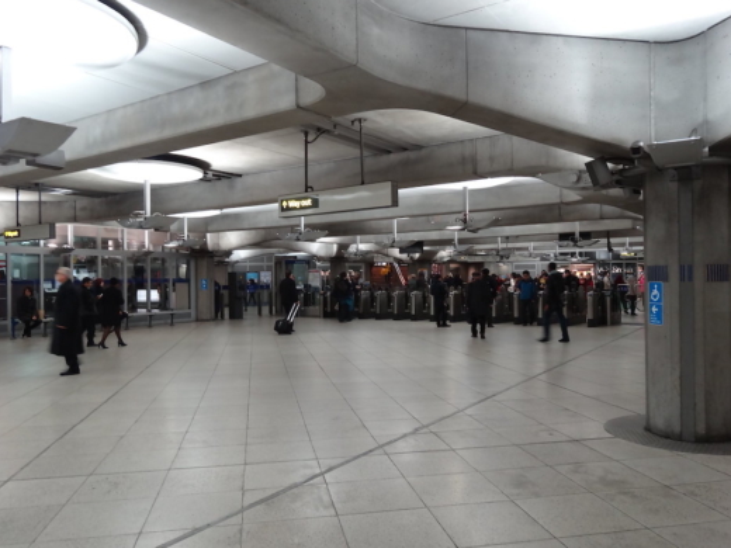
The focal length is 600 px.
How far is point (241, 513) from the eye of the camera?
4.03 metres

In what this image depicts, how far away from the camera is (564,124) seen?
218 inches

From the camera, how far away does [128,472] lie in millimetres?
4945

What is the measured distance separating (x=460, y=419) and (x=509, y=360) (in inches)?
189

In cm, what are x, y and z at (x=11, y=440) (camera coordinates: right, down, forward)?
(-347, 164, 602)

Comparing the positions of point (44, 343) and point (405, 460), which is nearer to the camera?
point (405, 460)

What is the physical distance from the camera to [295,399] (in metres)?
7.77

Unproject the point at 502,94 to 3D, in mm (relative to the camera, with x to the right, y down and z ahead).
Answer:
(1227, -1603, 5341)

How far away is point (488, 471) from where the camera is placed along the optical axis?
4.79 meters

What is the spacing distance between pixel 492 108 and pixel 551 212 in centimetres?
1328

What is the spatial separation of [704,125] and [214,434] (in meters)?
5.57

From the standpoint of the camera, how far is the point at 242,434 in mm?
6063

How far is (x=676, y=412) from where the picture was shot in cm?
562

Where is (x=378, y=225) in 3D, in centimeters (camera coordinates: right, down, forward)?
(54, -193, 2392)

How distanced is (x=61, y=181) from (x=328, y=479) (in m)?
11.9

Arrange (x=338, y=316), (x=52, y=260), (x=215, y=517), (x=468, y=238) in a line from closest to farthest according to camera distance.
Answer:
(x=215, y=517), (x=52, y=260), (x=338, y=316), (x=468, y=238)

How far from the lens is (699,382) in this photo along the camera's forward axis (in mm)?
5548

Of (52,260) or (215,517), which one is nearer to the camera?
(215,517)

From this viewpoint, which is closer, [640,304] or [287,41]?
[287,41]

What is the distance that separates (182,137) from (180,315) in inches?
703

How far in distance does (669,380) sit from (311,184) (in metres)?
8.17

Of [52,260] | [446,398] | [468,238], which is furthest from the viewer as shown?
[468,238]

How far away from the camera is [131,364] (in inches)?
450
